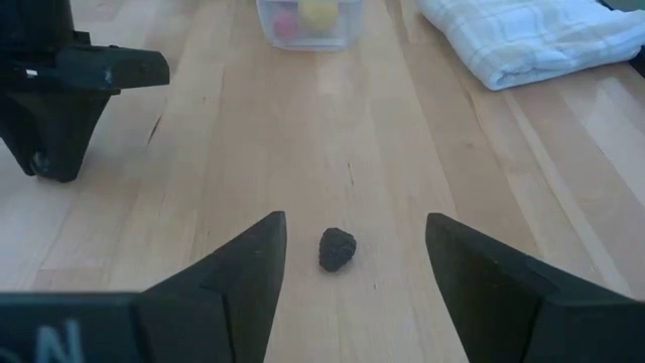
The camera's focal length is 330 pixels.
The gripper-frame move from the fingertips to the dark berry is 2 mm to the left, 58 mm down and 84 mm forward.
